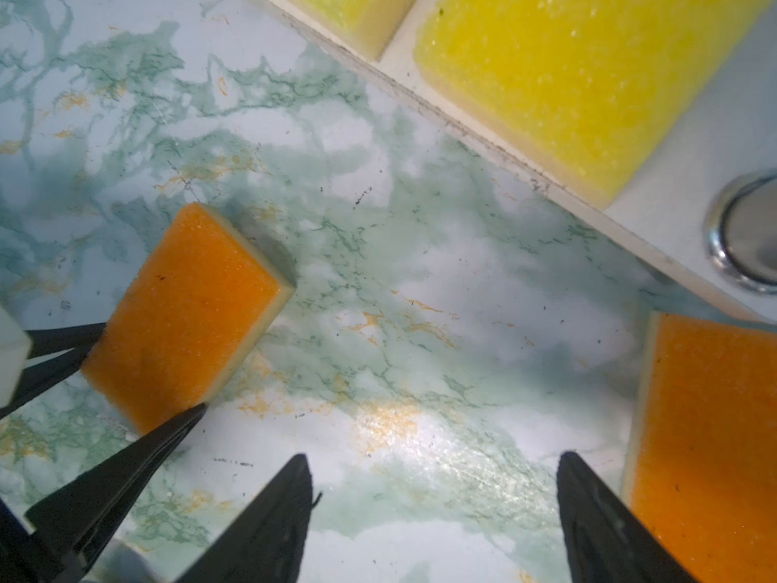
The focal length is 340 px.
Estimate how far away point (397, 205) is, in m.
0.185
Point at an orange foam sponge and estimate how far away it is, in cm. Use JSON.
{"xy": [207, 294], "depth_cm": 18.6}
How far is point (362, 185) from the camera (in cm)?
19.0
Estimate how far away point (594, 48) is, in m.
0.083
